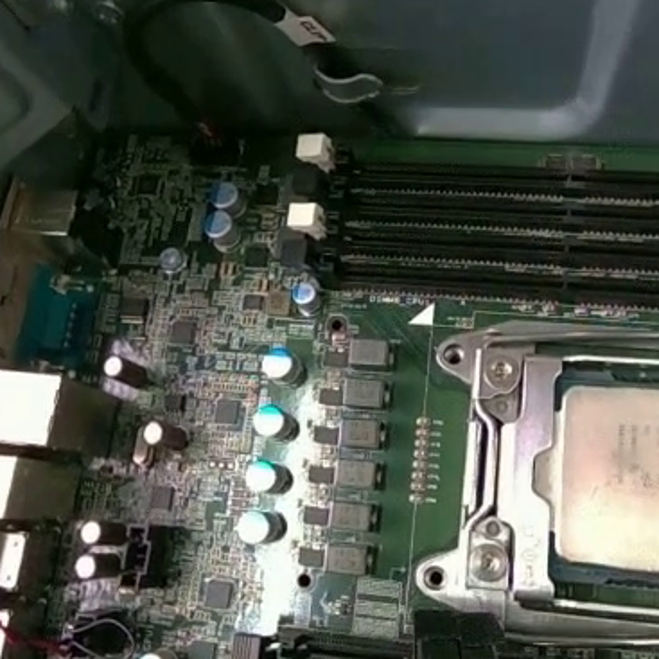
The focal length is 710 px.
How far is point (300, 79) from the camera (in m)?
0.185
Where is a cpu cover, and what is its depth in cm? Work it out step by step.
Position in the image: (521, 442)
Edges: (641, 647), (646, 331)
Apparent size = sqrt((646 - 641)^2 + (647 - 331)^2) = 316 px
True size: about 7.5 cm
Depth = focal length * true size / apparent size = 710 * 7.5 / 316 = 16.9 cm
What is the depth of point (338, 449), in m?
0.181
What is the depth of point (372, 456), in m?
0.180
